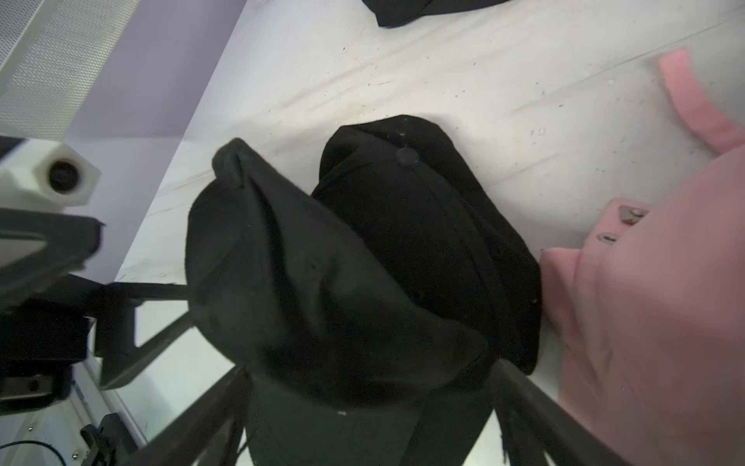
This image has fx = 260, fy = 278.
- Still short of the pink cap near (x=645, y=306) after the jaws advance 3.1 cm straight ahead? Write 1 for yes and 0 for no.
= 0
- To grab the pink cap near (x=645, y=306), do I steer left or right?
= right
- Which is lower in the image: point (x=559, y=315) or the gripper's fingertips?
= the gripper's fingertips
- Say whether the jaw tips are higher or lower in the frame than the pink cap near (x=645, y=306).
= lower
